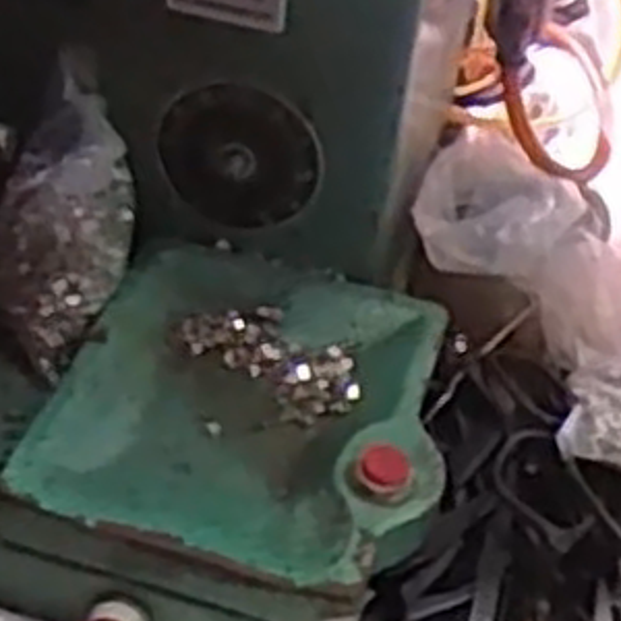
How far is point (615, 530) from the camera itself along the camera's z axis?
0.576 metres

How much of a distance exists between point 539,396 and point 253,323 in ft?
0.435

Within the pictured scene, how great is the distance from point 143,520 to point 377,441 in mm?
103

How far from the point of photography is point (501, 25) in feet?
1.984

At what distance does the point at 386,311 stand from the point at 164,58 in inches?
5.97

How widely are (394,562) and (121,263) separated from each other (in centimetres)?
17.8

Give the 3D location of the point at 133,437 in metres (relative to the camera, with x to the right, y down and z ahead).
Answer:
(-0.074, 0.053, 0.576)

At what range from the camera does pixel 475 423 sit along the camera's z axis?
0.625 metres

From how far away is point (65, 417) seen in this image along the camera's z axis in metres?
0.563

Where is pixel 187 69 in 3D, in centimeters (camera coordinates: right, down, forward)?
(-5.2, -10.2, 59.2)

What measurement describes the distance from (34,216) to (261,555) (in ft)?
0.573

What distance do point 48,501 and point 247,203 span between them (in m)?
0.177

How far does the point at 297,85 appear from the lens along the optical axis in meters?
0.592

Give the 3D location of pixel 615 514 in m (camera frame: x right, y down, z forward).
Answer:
(0.125, 0.084, 0.585)

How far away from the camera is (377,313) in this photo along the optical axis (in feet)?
2.088

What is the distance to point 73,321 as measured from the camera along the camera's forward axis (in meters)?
0.603

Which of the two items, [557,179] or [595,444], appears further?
[557,179]

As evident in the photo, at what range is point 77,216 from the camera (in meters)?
0.580

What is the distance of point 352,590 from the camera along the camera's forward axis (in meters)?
0.513
